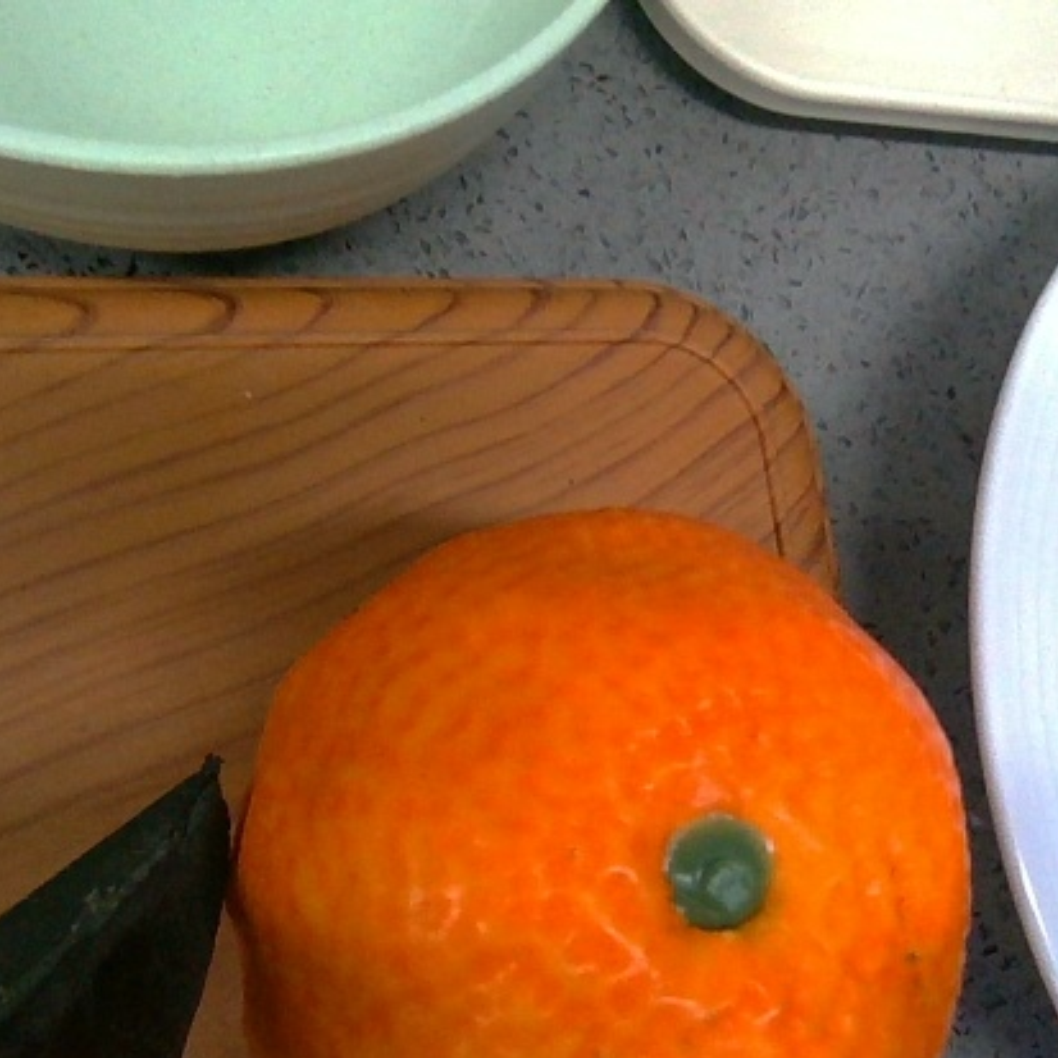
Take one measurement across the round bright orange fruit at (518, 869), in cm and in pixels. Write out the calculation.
Actual span ≈ 6.4 cm
Opposite edges: (236, 869), (969, 869)
Apparent span = 969 − 236 = 733 px
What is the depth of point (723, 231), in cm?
18.8
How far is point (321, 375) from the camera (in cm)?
15.1
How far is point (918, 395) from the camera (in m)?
0.191
